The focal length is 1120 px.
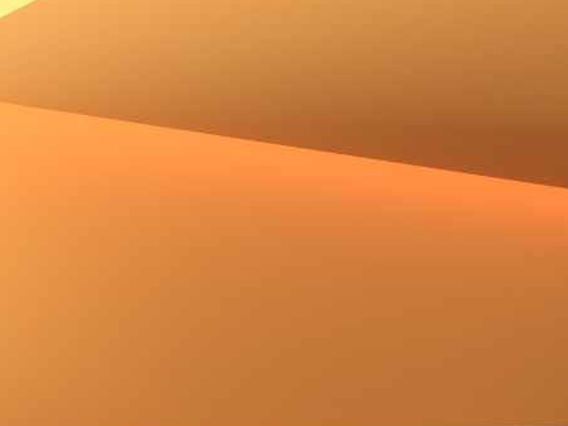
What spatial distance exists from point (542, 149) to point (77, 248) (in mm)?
2569

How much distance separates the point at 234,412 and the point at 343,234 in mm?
1329

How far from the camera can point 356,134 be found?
5744 mm

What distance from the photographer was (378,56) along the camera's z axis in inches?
148

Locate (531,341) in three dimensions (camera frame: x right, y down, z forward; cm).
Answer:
(180, 93, 798)

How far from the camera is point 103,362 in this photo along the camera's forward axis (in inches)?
250

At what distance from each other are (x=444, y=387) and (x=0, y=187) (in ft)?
10.6

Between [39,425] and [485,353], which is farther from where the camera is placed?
[485,353]

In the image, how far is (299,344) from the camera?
6.99 m

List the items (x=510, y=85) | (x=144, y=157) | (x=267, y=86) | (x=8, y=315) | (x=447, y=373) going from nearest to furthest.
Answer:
(x=510, y=85)
(x=267, y=86)
(x=8, y=315)
(x=144, y=157)
(x=447, y=373)

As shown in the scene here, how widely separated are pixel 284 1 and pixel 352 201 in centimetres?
411

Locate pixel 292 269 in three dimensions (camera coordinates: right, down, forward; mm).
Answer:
(56, 353, 6975)

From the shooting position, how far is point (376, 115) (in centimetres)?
505

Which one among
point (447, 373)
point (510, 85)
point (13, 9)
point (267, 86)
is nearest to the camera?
point (13, 9)

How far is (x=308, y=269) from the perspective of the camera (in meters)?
7.03

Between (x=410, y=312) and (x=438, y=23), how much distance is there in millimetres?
4393

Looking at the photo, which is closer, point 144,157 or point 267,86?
point 267,86

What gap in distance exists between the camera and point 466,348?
7669mm

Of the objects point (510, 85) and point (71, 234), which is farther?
point (71, 234)

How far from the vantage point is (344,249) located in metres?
7.17

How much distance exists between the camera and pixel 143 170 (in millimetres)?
6495

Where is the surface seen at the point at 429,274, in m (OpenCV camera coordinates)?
(0.98, 0.42, 7.51)

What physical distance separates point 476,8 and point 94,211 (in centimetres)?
372
